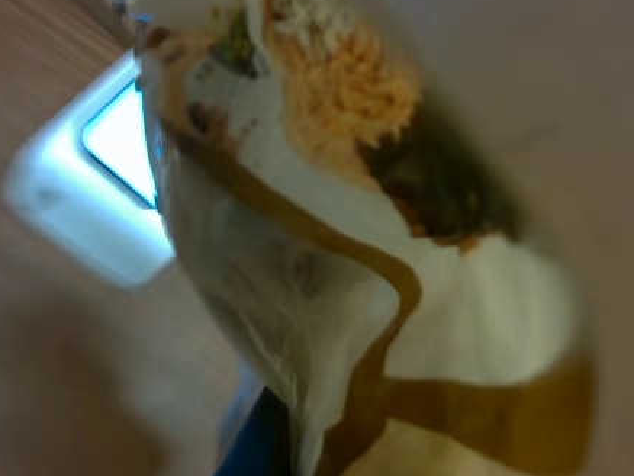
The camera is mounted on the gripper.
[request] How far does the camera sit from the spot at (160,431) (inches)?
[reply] 11.3
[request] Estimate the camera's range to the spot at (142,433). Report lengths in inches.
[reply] 11.1
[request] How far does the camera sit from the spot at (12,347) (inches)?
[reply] 10.2
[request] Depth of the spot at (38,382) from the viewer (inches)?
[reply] 10.3
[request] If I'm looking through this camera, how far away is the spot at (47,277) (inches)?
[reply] 11.0
